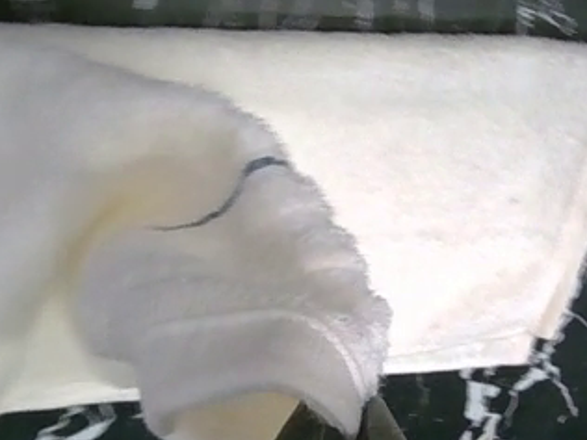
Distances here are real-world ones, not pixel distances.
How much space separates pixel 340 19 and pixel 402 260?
0.347 ft

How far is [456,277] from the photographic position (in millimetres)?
353

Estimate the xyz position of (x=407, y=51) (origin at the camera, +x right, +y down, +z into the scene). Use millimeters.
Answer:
(43, -62, 301)

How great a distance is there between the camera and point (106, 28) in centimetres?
27.1

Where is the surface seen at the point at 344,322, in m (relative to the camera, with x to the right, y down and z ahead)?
(0.009, 0.019, 0.145)

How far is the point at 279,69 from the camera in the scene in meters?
0.291

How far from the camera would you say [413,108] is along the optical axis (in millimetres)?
310

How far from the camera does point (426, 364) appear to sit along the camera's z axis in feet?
1.244

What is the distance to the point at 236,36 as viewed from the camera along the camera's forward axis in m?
0.284

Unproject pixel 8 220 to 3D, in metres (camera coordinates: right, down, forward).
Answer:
(-0.096, 0.001, 0.281)

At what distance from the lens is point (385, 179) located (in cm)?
32.1

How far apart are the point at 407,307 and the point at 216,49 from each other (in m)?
0.144

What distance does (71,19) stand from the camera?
0.884ft

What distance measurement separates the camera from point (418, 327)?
0.363m

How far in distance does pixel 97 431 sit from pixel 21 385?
0.164ft
